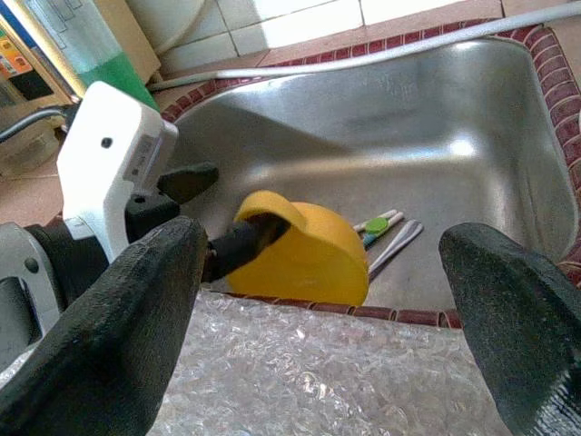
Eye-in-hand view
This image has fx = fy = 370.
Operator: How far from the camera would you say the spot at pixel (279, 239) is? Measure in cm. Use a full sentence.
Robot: Seen from the camera, the spot at pixel (279, 239) lies at a depth of 24.2 cm.
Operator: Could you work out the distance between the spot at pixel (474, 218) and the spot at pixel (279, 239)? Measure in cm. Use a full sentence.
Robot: Going straight from the spot at pixel (474, 218) to the spot at pixel (279, 239) covers 22.7 cm.
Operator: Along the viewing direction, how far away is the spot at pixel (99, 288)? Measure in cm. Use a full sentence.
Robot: Along the camera's viewing axis, the spot at pixel (99, 288) is 6.5 cm out.
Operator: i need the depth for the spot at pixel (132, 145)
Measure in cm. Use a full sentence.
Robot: The camera is separated from the spot at pixel (132, 145) by 15.9 cm.
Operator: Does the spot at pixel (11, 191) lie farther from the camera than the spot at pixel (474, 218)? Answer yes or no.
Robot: yes
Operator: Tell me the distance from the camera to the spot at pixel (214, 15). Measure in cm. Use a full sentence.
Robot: The camera is separated from the spot at pixel (214, 15) by 50.1 cm.
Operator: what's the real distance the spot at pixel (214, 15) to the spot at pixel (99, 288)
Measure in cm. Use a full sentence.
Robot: From the spot at pixel (214, 15) to the spot at pixel (99, 288) it is 52.8 cm.
